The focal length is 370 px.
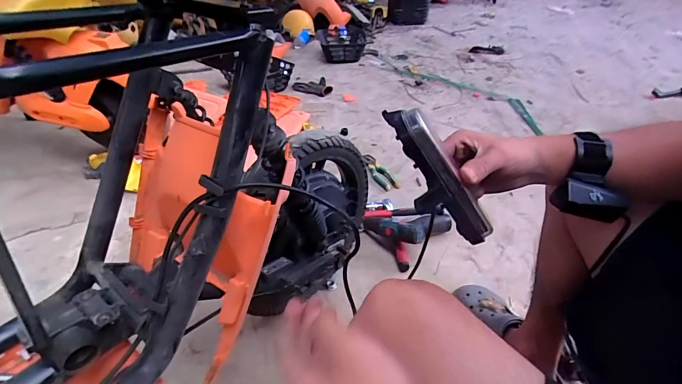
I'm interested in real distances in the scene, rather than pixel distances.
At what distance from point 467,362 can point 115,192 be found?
19.09 inches

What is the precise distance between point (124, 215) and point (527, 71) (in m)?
2.052

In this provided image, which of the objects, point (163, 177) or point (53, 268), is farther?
point (53, 268)

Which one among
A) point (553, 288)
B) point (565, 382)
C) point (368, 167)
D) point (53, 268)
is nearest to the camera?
point (553, 288)

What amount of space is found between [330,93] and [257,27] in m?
1.506

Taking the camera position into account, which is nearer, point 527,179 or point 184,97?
point 527,179

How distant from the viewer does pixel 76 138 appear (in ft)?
4.341

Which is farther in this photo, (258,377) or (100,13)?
(258,377)

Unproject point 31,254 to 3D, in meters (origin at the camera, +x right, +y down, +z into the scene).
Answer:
(-0.795, 0.162, 0.946)

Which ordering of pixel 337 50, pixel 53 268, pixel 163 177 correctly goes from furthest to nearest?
1. pixel 337 50
2. pixel 53 268
3. pixel 163 177

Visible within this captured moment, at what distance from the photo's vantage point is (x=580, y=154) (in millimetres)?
394

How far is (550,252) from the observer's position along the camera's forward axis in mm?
584

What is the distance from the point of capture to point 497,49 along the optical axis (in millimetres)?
2364

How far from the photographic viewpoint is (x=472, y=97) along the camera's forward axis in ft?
5.736

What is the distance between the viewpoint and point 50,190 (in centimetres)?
109.9

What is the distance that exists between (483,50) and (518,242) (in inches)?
70.11

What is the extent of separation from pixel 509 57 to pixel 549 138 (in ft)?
6.904

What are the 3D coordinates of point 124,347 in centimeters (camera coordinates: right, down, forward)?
(-29.1, 20.9, 49.4)

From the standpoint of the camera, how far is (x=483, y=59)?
7.288 feet

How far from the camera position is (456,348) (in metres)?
0.325

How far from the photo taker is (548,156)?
0.392 m

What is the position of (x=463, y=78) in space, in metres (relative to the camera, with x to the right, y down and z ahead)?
(0.658, -0.607, 1.973)

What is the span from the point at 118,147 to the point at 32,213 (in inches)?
31.75
